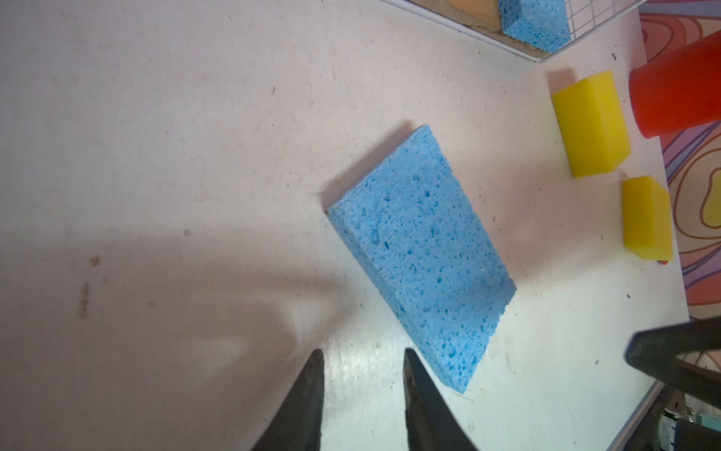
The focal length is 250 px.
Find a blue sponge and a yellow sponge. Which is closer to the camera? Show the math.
Blue sponge: pixel (404, 220), depth ≈ 13.0 cm
Yellow sponge: pixel (587, 105), depth ≈ 23.6 cm
Depths: 13.0 < 23.6
Answer: blue sponge
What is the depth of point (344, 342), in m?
0.121
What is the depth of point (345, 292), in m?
0.125
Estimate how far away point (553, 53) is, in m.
0.234
